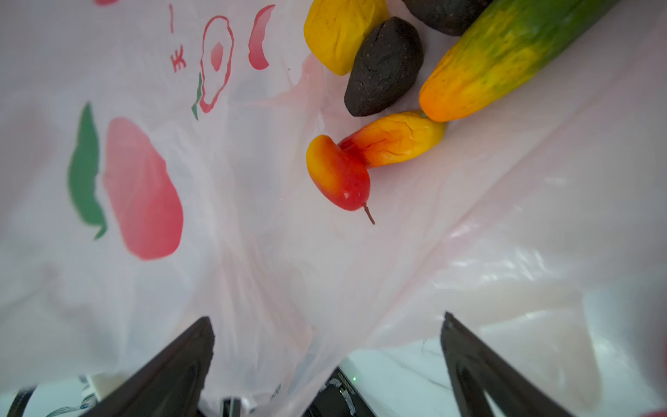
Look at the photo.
[request] What is the depth value of the spot at (502, 197)? Tell me briefly.
[reply] 18.0 cm from the camera.
[request] Guess how far the spot at (386, 55) is from the lens. Tell me briefly.
[reply] Somewhere near 18.3 cm.
[request] The spot at (389, 354): more than 80 cm from the lens or not? Answer yes or no.
[reply] no
[request] Measured from the camera, is the spot at (592, 316) farther than the spot at (439, 376)? Answer yes or no.
[reply] no
[request] What is the distance between the camera and the spot at (533, 284)? Answer in a sentence.
[reply] That's 17.6 cm.
